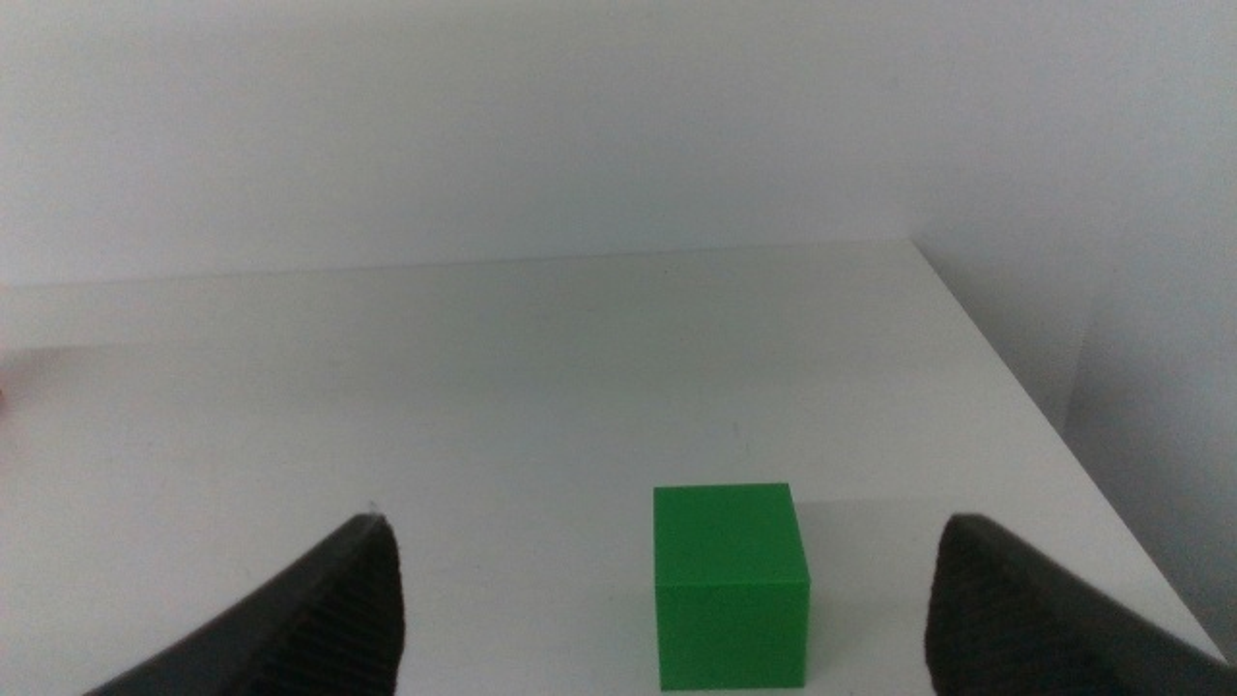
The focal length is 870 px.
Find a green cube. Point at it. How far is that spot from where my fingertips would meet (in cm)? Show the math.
Where the fingertips would meet: at (667, 579), depth ≈ 11.9 cm
Green cube: at (727, 557), depth ≈ 29.6 cm
Forward = object depth − fingertip depth = 29.6 − 11.9 = 17.7 cm
Right of the fingertips ≈ 3.0 cm
Down from the fingertips ≈ 4.0 cm
Distance = √(forward² + right² + down²) = √(17.7² + 3.0² + 4.0²) = 18.4 cm
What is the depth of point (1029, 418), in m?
0.456
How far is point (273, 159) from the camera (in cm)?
61.4
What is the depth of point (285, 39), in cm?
57.5
